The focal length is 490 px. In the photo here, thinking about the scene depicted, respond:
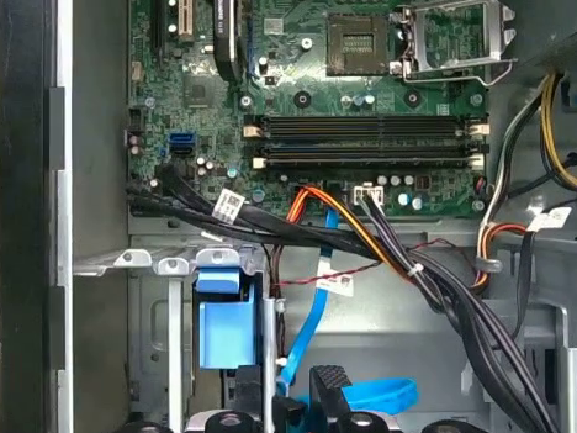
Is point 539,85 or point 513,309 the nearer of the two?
point 513,309

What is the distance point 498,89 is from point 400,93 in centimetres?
7.4

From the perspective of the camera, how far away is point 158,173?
0.296 metres

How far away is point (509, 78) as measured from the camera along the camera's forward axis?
33.9cm

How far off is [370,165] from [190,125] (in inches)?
4.97

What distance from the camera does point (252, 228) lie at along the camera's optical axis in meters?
0.276

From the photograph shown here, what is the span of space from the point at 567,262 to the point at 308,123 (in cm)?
17.1

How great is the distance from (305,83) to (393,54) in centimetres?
6.4

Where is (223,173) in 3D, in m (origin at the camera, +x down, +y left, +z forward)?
(-0.030, 0.045, 0.335)

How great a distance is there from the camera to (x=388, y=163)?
0.331 metres

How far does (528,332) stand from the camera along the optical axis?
35.2 cm

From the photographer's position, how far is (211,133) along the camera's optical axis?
33.6 centimetres

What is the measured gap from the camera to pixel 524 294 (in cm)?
27.4

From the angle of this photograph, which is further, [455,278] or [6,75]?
[455,278]

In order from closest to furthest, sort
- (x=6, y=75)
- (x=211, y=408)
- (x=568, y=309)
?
(x=6, y=75)
(x=211, y=408)
(x=568, y=309)

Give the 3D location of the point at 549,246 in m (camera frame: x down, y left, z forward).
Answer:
(0.015, -0.134, 0.261)

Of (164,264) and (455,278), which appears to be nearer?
(164,264)

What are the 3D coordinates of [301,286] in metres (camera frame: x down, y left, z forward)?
(0.050, -0.009, 0.355)

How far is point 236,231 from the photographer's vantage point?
0.279 metres

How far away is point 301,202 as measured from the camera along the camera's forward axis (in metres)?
0.303

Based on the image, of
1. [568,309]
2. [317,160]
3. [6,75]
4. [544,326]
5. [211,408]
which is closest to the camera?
[6,75]

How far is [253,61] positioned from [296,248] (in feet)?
0.444

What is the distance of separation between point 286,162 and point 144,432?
235 mm
